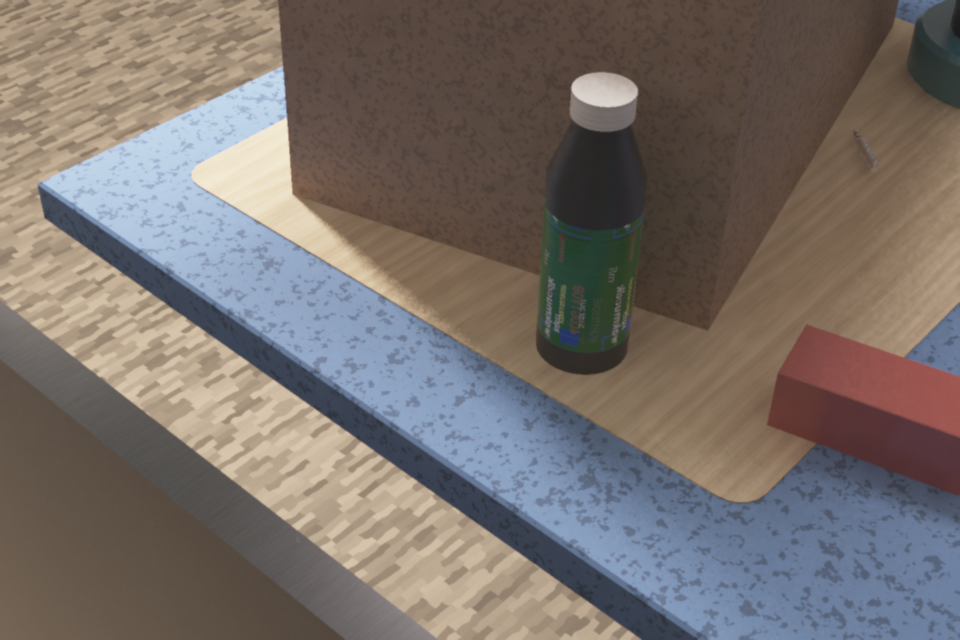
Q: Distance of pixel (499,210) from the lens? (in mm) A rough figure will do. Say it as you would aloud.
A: Seven hundred eighty-eight millimetres
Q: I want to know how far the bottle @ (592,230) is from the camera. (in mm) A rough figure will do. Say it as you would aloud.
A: Six hundred eighty-one millimetres
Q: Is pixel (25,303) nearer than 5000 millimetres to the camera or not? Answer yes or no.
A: Yes
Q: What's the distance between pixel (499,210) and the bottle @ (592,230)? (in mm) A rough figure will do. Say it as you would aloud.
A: One hundred sixteen millimetres
